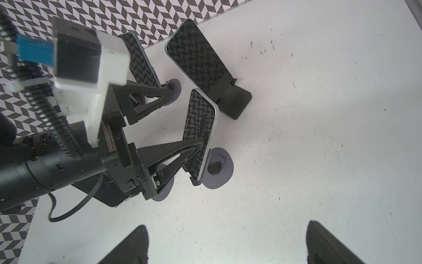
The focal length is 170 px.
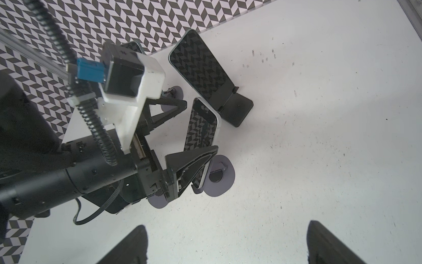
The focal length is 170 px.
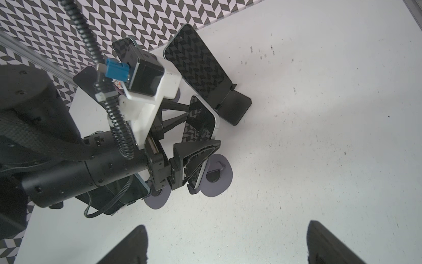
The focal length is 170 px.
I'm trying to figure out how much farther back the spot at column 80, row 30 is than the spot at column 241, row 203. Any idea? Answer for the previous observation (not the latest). 29.7 cm
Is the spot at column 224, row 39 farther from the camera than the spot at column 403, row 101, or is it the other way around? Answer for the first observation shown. the spot at column 224, row 39
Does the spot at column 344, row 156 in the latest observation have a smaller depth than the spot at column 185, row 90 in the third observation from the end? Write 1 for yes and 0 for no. 1
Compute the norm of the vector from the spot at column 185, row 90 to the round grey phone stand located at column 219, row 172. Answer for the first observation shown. 24.9 cm
